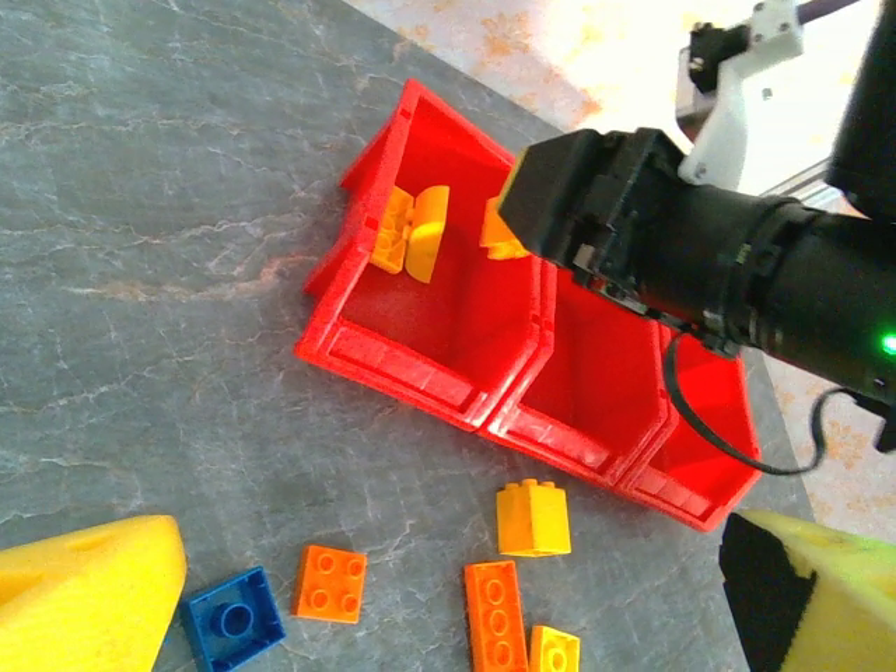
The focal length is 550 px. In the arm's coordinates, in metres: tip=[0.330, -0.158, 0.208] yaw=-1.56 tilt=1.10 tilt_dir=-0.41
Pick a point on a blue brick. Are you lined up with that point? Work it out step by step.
Blue brick: at (231, 619)
Where the gripper would land, going straight down: (161, 595)
Error right in the image ≈ 0.026 m
Error up in the image ≈ -0.009 m
Image right, in the arm's axes = (cos(yaw), sin(yaw)) = (cos(-1.56), sin(-1.56)) = (0.011, -1.000)
Image up, in the arm's axes = (-sin(yaw), cos(yaw)) = (1.000, 0.011)
Move = error right · image right + error up · image up = 0.026 · (0.011, -1.000) + (-0.009) · (1.000, 0.011) = (-0.009, -0.026) m
Target = tip + move = (0.330, -0.158) + (-0.009, -0.026) = (0.321, -0.184) m
Length of the move = √((-0.009)² + (-0.026)²) = 0.028 m
Lined up (within 0.02 m)? 0.028 ≥ 0.02, so no
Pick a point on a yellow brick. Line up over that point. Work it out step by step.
Yellow brick: at (534, 518)
Where the gripper would land, going straight down: (161, 595)
Error right in the image ≈ 0.191 m
Error up in the image ≈ 0.048 m
Image right, in the arm's axes = (cos(yaw), sin(yaw)) = (cos(-1.56), sin(-1.56)) = (0.011, -1.000)
Image up, in the arm's axes = (-sin(yaw), cos(yaw)) = (1.000, 0.011)
Move = error right · image right + error up · image up = 0.191 · (0.011, -1.000) + 0.048 · (1.000, 0.011) = (0.050, -0.190) m
Target = tip + move = (0.330, -0.158) + (0.050, -0.190) = (0.380, -0.348) m
Length of the move = √(0.050² + (-0.190)²) = 0.196 m
Lined up before the move (within 0.02 m)? 0.196 ≥ 0.02, so no
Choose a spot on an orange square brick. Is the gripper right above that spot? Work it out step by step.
Orange square brick: at (331, 574)
Where the gripper would land, going straight down: (161, 595)
Error right in the image ≈ 0.072 m
Error up in the image ≈ 0.011 m
Image right, in the arm's axes = (cos(yaw), sin(yaw)) = (cos(-1.56), sin(-1.56)) = (0.011, -1.000)
Image up, in the arm's axes = (-sin(yaw), cos(yaw)) = (1.000, 0.011)
Move = error right · image right + error up · image up = 0.072 · (0.011, -1.000) + 0.011 · (1.000, 0.011) = (0.012, -0.072) m
Target = tip + move = (0.330, -0.158) + (0.012, -0.072) = (0.342, -0.230) m
Length of the move = √(0.012² + (-0.072)²) = 0.073 m
Lined up (within 0.02 m)? 0.073 ≥ 0.02, so no
